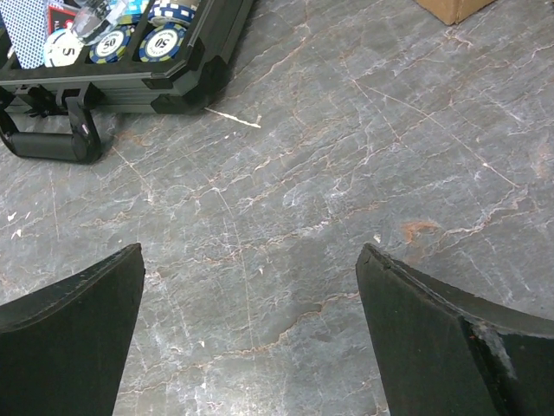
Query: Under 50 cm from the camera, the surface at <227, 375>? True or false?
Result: True.
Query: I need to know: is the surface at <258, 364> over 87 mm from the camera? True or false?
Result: True.
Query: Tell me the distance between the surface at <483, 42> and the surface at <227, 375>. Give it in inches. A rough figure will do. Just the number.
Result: 10
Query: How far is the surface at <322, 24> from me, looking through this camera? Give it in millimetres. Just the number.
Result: 304
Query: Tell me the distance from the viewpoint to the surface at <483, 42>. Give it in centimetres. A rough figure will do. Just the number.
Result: 25
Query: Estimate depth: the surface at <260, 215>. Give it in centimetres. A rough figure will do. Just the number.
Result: 25
